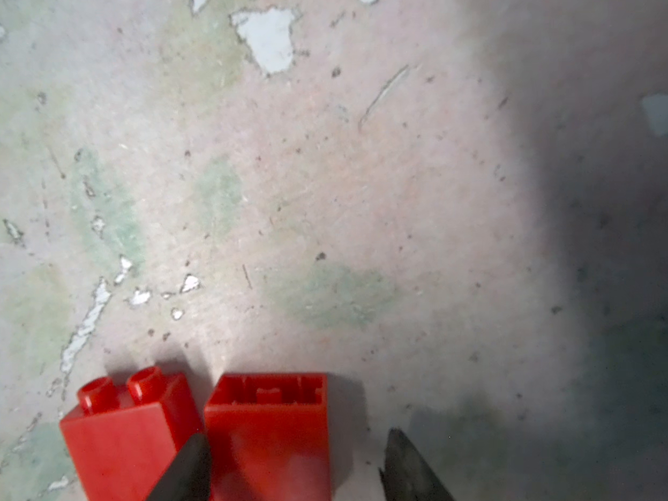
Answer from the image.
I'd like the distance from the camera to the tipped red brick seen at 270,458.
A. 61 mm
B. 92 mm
B
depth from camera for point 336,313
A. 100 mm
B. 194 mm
A
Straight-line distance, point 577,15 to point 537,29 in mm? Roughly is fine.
8 mm
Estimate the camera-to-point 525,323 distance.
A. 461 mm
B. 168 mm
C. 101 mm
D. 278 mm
C
